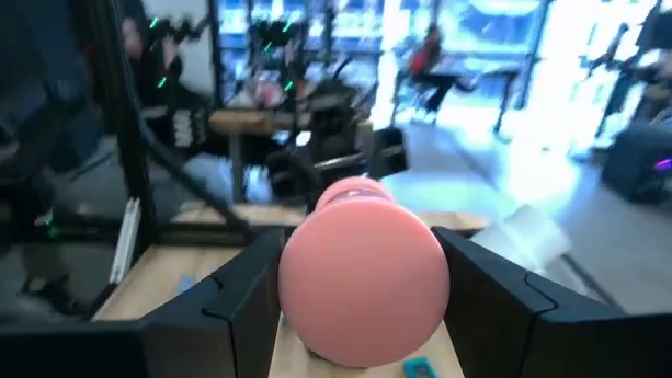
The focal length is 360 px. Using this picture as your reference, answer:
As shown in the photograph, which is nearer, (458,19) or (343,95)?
(343,95)

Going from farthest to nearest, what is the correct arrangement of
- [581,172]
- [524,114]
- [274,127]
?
[524,114]
[581,172]
[274,127]

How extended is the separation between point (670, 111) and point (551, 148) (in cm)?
103.0

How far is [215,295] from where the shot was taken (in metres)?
0.065

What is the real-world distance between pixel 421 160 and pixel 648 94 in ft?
6.122

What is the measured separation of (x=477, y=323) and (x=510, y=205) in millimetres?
2866

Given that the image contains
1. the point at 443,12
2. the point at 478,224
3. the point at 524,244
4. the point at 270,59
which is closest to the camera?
the point at 524,244

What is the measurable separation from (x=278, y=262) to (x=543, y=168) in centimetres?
380.1

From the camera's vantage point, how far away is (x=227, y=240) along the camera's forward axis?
724mm

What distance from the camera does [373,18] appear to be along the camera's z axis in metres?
3.912

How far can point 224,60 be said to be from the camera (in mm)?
2089

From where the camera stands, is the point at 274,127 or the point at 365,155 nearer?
the point at 365,155

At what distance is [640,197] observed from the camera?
273.9 centimetres

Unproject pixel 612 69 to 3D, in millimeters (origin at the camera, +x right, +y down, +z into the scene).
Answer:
(2520, -1090, 3226)

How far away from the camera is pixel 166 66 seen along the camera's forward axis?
1759 millimetres

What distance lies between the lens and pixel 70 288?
61.3 cm

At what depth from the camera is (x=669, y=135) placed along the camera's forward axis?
274.7cm

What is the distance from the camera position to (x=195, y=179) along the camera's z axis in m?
0.670

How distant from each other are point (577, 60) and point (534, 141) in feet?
3.767

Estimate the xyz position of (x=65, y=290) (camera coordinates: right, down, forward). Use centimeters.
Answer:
(-47.5, 17.9, 60.9)

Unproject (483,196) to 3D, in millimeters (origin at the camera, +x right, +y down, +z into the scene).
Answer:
(1145, 58, 2762)

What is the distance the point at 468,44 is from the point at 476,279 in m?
4.603

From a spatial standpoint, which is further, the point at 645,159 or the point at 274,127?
the point at 645,159
